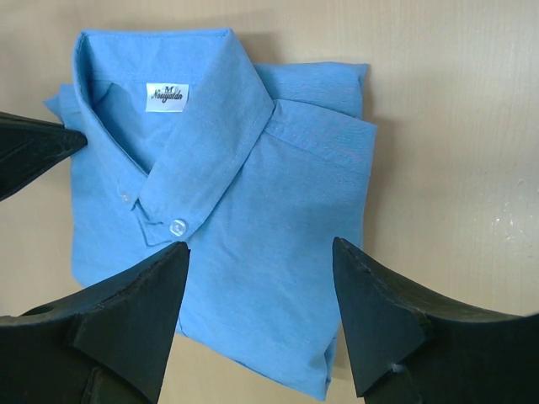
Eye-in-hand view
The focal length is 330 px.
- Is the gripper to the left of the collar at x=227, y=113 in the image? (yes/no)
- no
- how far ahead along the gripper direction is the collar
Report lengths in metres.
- 0.089m
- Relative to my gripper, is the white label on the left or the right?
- left
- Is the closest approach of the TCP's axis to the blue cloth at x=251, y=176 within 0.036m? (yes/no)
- yes
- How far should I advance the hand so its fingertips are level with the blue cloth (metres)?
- 0.069m
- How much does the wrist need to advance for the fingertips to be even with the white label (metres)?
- 0.113m
